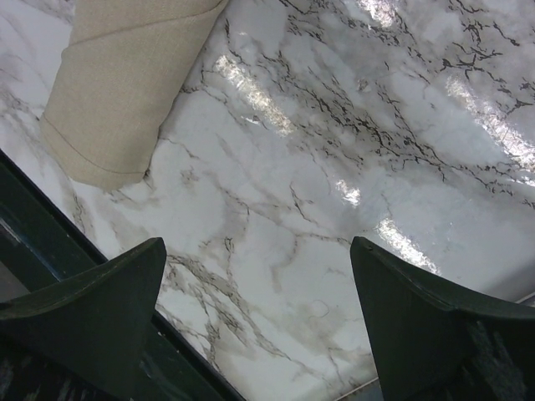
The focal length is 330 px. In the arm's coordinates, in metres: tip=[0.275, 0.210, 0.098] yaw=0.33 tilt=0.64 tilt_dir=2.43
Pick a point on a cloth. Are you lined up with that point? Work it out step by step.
Cloth: pixel (129, 58)
Spot straight below the gripper: (304, 193)
Error right in the image ≈ -0.105 m
Error up in the image ≈ 0.087 m
Image right, in the arm's axes = (cos(yaw), sin(yaw)) = (cos(0.33), sin(0.33)) = (0.946, 0.324)
Image up, in the arm's axes = (-sin(yaw), cos(yaw)) = (-0.324, 0.946)
Move = error right × image right + error up × image up = -0.105 × (0.946, 0.324) + 0.087 × (-0.324, 0.946) = (-0.128, 0.048) m
Target = tip + move = (0.275, 0.210) + (-0.128, 0.048) = (0.147, 0.258) m
Length of the move = √((-0.128)² + 0.048²) = 0.137 m
Lined up (within 0.02 m)? 0.137 ≥ 0.02, so no
